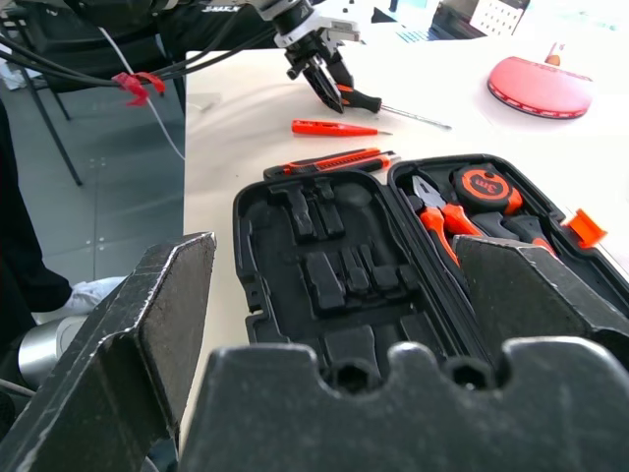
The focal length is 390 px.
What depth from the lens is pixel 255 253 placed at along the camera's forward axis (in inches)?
12.19

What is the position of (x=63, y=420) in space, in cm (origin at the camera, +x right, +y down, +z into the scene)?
(-3.2, 2.4, 5.2)

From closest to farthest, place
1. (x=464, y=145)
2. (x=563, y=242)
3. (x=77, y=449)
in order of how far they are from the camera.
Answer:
(x=77, y=449), (x=563, y=242), (x=464, y=145)

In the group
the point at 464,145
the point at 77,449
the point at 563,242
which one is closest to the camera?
the point at 77,449

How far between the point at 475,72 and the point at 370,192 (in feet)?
1.05

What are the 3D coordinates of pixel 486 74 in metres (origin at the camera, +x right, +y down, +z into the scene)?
(0.245, -0.223, 0.538)

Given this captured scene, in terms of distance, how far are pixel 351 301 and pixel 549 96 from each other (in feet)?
1.31

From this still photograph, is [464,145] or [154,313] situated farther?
[464,145]

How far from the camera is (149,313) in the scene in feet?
0.20

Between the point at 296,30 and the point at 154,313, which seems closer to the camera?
the point at 154,313

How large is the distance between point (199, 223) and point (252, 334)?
0.14 metres

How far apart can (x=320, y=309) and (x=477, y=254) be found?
0.604 ft

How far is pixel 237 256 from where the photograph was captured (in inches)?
11.65

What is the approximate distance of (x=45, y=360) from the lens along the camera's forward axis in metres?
0.36

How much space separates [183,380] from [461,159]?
35.8cm

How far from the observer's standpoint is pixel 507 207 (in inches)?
12.96

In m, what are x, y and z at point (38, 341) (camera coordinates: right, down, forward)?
(-0.258, 0.101, 0.373)

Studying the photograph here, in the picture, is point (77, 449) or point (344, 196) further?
point (344, 196)

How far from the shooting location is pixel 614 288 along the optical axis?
27.5 centimetres

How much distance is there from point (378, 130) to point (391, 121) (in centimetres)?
2.5

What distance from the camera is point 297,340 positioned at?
0.26m

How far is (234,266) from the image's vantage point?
32.4cm

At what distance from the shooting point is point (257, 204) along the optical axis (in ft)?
1.14
